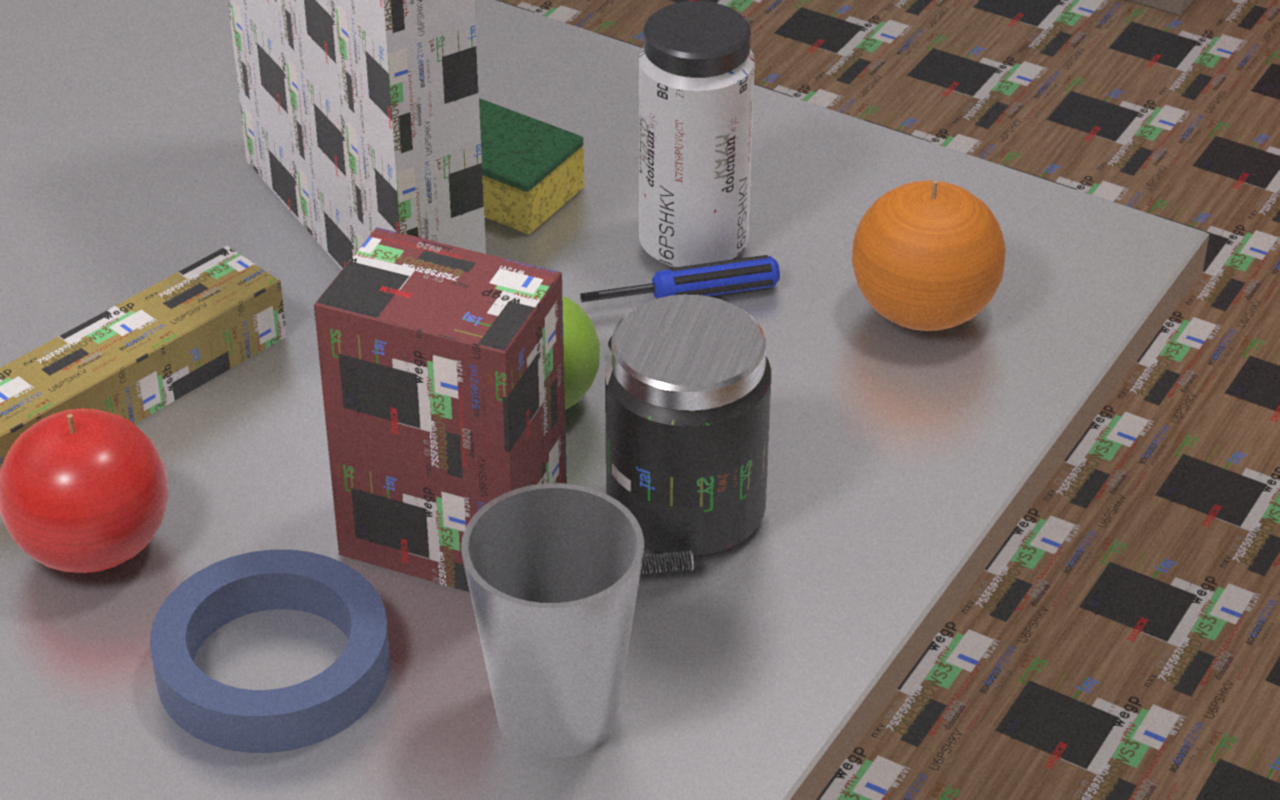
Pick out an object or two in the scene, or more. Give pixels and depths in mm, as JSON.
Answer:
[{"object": "box", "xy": [436, 396], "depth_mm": 1177}]

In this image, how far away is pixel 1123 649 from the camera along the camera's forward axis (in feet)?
7.688

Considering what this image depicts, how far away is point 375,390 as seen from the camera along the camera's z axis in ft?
3.903

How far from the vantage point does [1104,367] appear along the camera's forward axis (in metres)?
1.383

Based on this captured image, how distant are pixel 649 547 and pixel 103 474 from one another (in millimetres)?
262

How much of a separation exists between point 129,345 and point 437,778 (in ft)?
1.027

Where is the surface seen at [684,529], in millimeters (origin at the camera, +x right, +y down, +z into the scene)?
(21, 62, 1251)

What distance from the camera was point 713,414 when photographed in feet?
3.973

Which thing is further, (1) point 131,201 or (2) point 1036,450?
(1) point 131,201

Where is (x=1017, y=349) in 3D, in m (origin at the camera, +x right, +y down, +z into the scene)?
(0.202, -0.027, 1.395)

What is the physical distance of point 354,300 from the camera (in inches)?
46.15

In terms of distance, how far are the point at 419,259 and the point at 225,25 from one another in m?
0.506

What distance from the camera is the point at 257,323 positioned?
1.379 m

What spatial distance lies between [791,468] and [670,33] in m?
0.241

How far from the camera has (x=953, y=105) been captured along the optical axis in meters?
3.020

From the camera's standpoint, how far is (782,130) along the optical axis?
1554 mm

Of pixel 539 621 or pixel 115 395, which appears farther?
pixel 115 395

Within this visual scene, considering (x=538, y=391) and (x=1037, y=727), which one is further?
(x=1037, y=727)
